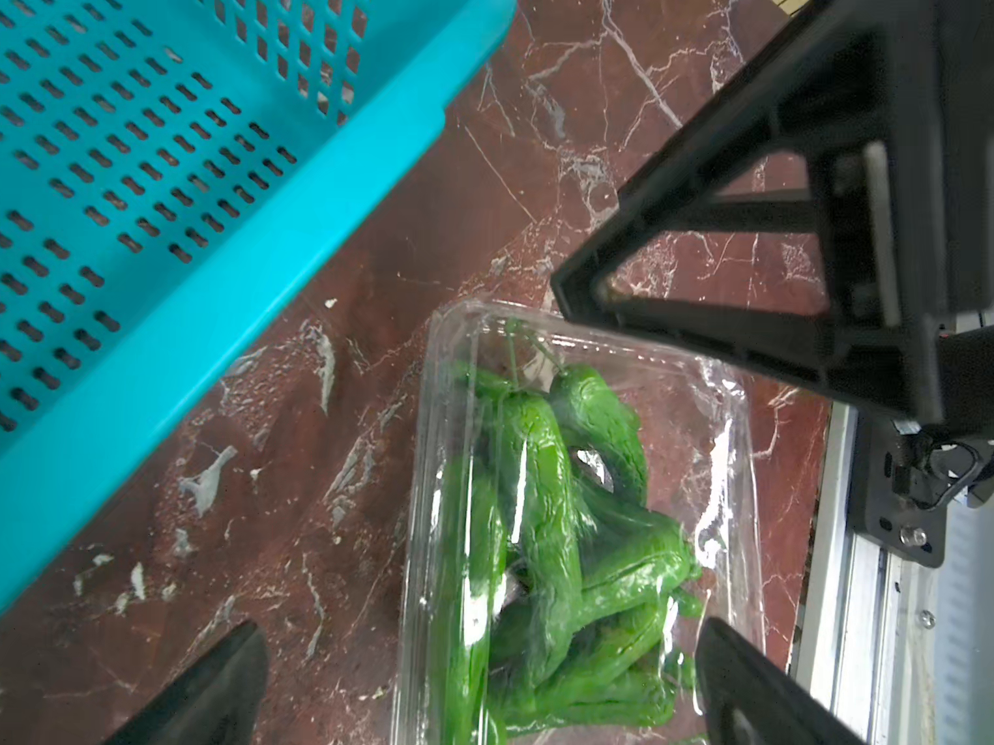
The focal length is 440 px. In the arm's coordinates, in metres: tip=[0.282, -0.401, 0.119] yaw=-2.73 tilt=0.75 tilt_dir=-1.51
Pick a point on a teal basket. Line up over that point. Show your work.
Teal basket: pixel (122, 167)
Going straight down, the gripper lands at: (408, 568)
Gap right in the picture ~ -0.124 m
Gap up in the picture ~ 0.152 m
Picture right, in the arm's axes = (cos(yaw), sin(yaw)) = (cos(-2.73), sin(-2.73)) = (-0.916, -0.400)
Picture up, in the arm's axes = (-sin(yaw), cos(yaw)) = (0.400, -0.916)
Move = gap right * picture right + gap up * picture up = -0.124 * (-0.916, -0.400) + 0.152 * (0.400, -0.916) = (0.174, -0.090) m
Target = tip + move = (0.282, -0.401) + (0.174, -0.090) = (0.456, -0.491) m
Distance to move = sqrt(0.174**2 + (-0.090)**2) = 0.196 m
Lined up already (within 0.02 m)? 0.196 >= 0.02, so no
